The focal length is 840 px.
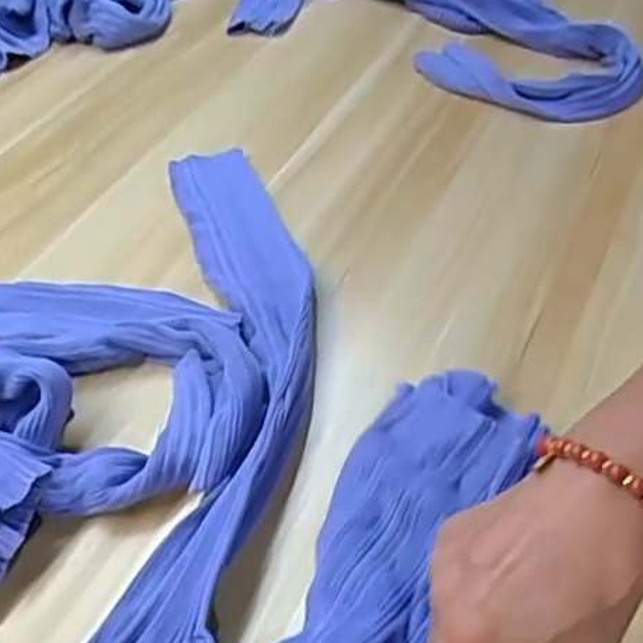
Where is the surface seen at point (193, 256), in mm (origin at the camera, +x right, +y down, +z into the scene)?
(-103, -50, 704)

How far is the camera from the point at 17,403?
0.557 metres

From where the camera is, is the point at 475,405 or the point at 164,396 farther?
the point at 164,396

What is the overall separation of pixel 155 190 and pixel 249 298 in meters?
0.188

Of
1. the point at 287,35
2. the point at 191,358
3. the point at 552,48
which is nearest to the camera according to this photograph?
the point at 191,358

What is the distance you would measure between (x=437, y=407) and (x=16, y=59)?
27.51 inches

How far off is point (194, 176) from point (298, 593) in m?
0.426

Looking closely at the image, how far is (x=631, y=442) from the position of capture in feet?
1.038

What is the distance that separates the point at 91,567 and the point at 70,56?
682 mm

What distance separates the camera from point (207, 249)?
0.688 metres

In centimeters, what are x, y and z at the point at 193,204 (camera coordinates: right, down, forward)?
(-10.8, -9.6, 74.4)

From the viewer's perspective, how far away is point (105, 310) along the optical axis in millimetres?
648

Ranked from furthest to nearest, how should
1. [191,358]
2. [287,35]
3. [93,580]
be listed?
[287,35] > [191,358] > [93,580]

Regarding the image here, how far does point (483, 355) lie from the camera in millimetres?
590

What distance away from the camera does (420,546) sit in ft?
1.489

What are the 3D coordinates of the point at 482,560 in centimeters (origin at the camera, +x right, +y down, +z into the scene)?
(6.3, 9.4, 31.8)

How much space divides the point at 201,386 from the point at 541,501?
0.293 m

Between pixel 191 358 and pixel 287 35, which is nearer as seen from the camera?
pixel 191 358

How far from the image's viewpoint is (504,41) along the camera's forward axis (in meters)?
0.928

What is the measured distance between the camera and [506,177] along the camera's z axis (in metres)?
0.779

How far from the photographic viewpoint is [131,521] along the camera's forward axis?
514 millimetres

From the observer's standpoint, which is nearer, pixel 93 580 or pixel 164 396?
pixel 93 580

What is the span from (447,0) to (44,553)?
2.442 ft
